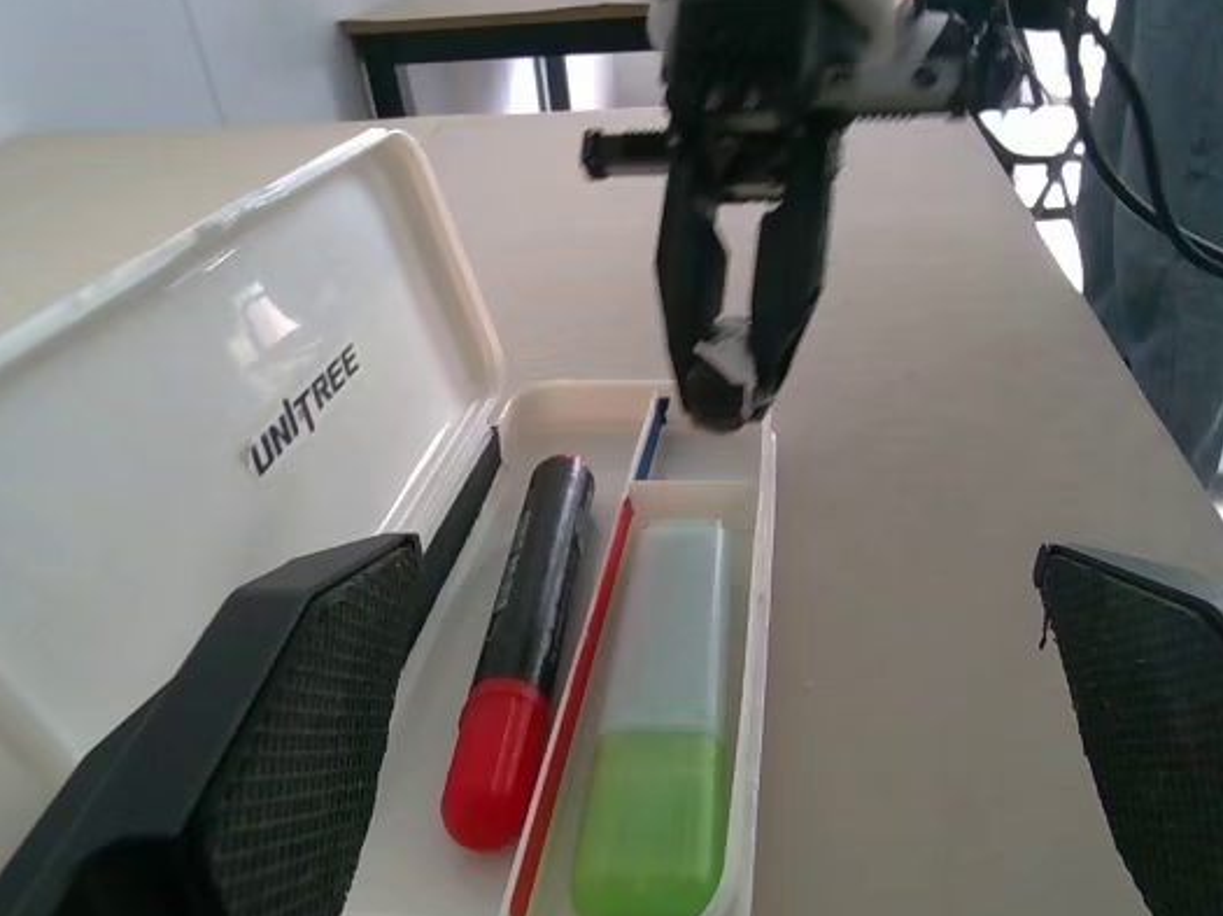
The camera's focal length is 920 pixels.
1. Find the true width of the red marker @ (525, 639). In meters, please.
Maybe 0.016 m.
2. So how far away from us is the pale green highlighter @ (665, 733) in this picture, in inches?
I'd say 7.0 in.
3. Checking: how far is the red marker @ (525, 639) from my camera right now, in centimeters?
Roughly 19.8 cm.
